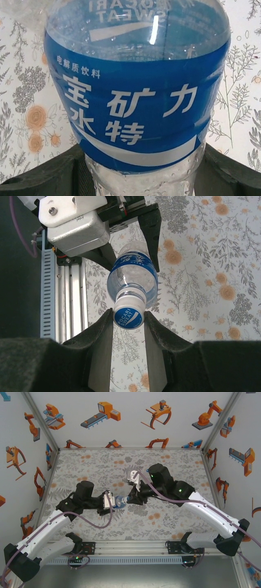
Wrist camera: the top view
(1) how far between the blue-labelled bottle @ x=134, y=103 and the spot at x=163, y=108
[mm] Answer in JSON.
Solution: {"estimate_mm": 9}
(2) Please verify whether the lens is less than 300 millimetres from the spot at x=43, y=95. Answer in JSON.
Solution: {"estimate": false}
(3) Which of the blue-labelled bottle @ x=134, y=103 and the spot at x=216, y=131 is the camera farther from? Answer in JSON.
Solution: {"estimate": "spot at x=216, y=131"}
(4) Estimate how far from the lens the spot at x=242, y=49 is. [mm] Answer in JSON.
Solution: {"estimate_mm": 299}
